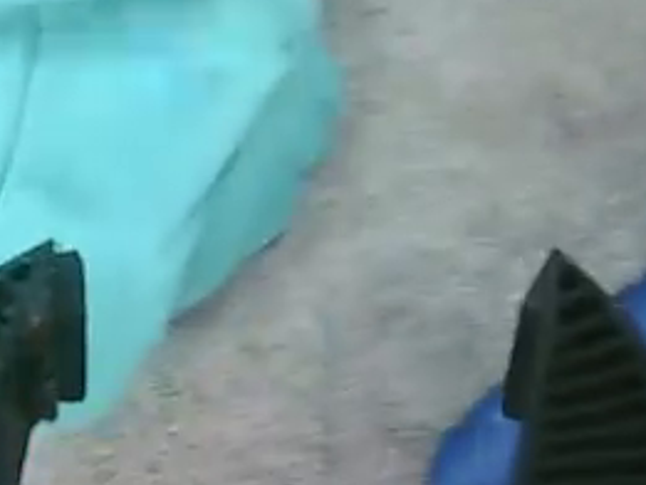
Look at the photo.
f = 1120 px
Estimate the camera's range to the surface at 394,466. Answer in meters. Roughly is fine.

About 0.24 m.

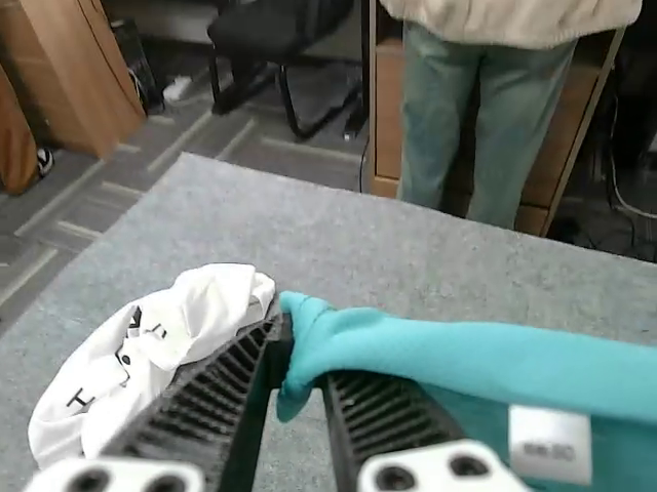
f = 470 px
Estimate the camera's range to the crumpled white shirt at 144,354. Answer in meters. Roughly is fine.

About 0.45 m.

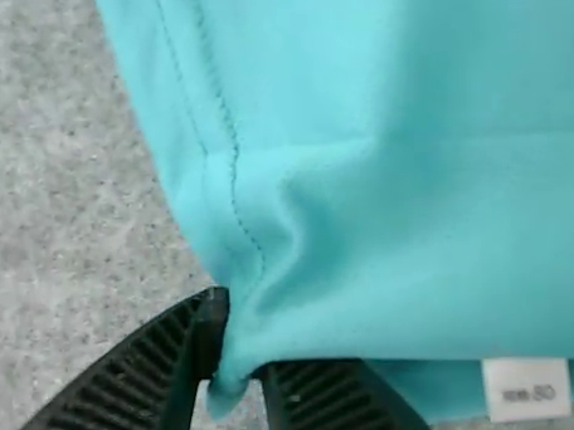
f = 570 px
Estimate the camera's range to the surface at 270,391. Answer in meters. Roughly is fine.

About 0.10 m.

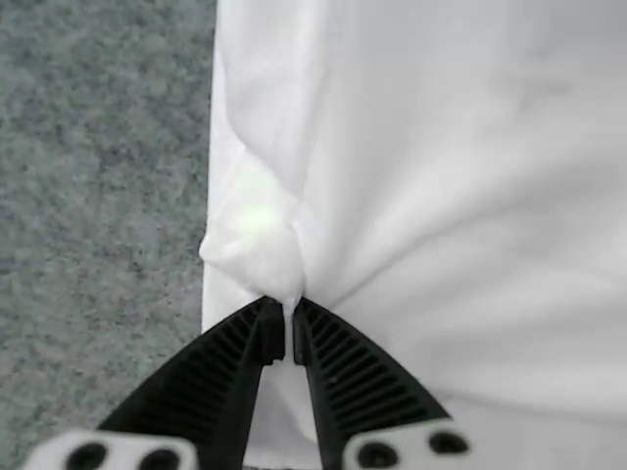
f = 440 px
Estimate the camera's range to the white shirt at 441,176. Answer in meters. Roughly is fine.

About 0.11 m.

